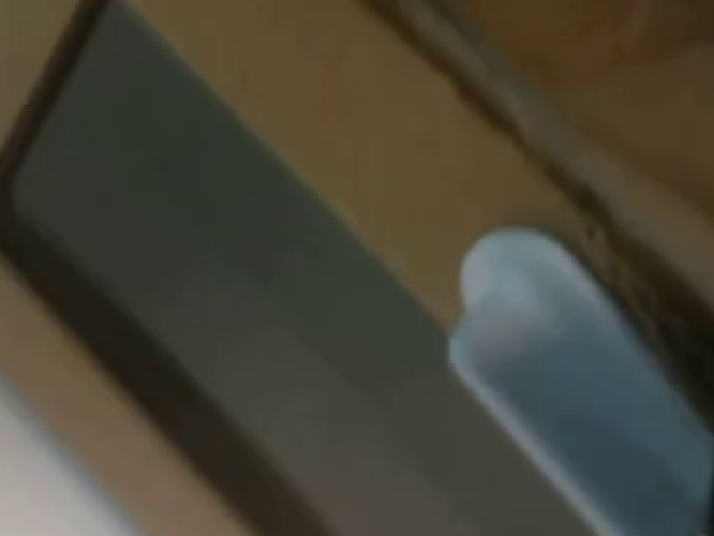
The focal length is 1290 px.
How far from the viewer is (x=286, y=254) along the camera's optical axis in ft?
0.786

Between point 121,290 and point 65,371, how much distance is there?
1.17 inches

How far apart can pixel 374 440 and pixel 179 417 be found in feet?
0.157

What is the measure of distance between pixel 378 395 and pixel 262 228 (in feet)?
0.125

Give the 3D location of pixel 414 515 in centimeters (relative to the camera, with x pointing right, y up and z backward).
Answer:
(1.1, -4.7, -24.7)

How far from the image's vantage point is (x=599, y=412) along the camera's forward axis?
5.23 inches

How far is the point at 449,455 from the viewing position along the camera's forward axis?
0.232 meters

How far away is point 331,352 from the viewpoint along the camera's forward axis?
0.245 metres

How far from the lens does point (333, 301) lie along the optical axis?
0.239 meters

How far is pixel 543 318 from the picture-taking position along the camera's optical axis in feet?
0.441

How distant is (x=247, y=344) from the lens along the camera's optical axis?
25.5cm

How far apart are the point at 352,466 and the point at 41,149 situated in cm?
8.8

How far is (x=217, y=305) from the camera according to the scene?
0.255 meters

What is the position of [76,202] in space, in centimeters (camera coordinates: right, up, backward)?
(-5.7, 1.3, -26.1)

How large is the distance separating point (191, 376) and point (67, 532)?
53mm

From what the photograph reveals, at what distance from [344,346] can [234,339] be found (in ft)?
0.085

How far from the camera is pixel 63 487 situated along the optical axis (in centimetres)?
29.5

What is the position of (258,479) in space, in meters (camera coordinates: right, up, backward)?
(-0.020, -0.044, -0.268)
